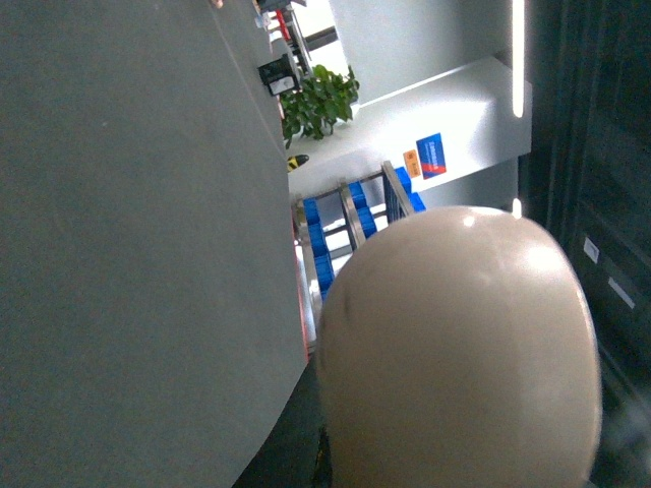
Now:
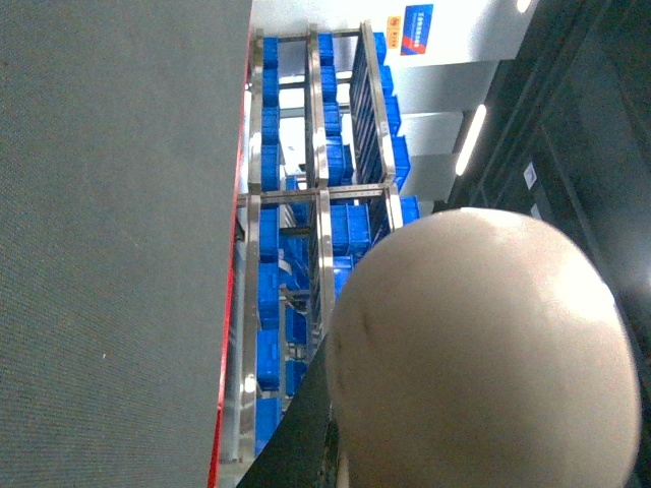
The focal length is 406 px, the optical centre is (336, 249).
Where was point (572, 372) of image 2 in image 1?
on the gripper
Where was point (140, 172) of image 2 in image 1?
[239, 380]
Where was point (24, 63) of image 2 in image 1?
[173, 345]
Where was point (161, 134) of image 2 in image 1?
[246, 344]
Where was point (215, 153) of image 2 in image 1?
[285, 336]
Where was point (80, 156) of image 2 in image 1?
[205, 387]
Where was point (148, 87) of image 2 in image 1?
[233, 316]
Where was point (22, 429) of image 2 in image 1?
out of view
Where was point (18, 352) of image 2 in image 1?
out of view
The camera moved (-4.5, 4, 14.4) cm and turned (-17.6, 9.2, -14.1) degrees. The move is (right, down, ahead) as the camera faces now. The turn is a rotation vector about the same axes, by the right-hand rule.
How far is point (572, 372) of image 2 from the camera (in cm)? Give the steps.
Same point in image 1: it moves with the camera, so can't triangulate
Depth ≈ 6.4 cm
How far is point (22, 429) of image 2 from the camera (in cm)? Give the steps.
Same point in image 1: out of view, so can't triangulate
Depth ≈ 23.8 cm
